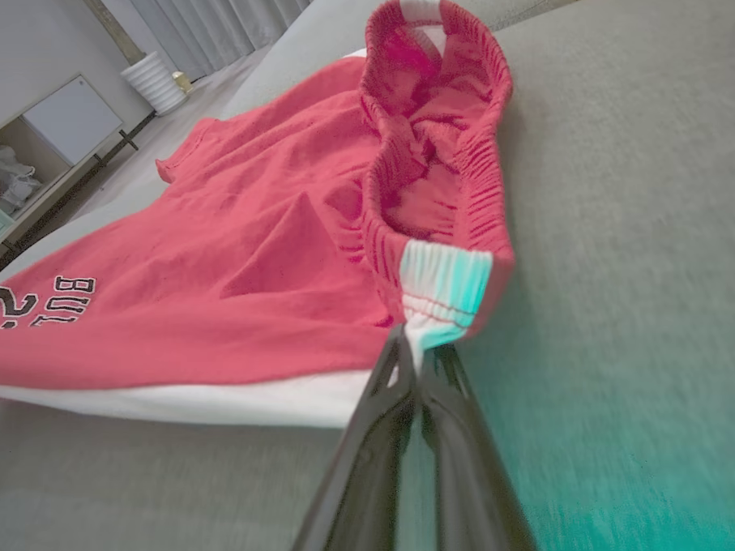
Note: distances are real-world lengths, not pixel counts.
- the point at <89, 480> → the point at <401, 184> length: 170 mm.
- lens-to-point at <726, 401> distance: 78 mm.
- which farther the point at <249, 494> or the point at <665, 103>: The point at <665, 103>.
- sensor-to-point at <401, 184> distance: 161 mm.
- estimated depth of the point at <55, 118>: 2360 mm.
